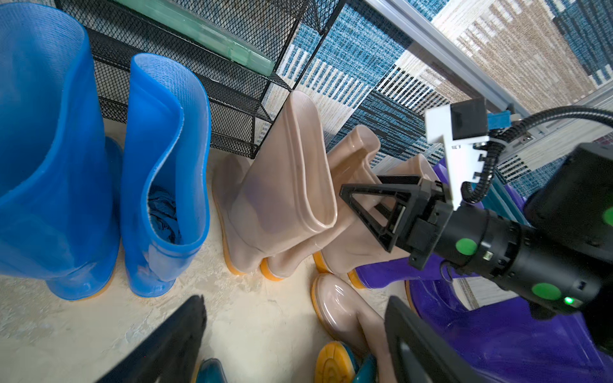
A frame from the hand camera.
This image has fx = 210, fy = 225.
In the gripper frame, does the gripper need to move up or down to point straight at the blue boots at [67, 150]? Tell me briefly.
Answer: Move up.
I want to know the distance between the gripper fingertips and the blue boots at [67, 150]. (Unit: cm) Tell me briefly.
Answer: My estimate: 15.6 cm.
